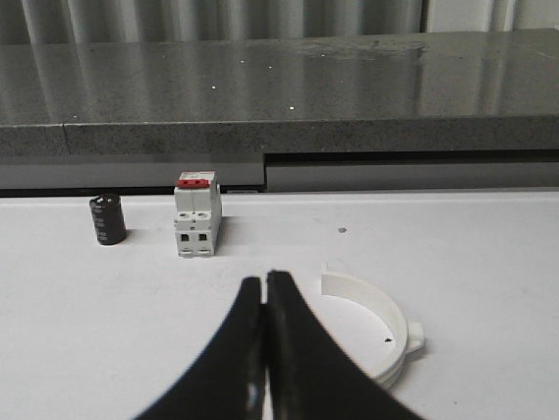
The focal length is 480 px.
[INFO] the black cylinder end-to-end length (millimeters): 53
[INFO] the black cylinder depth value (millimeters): 490
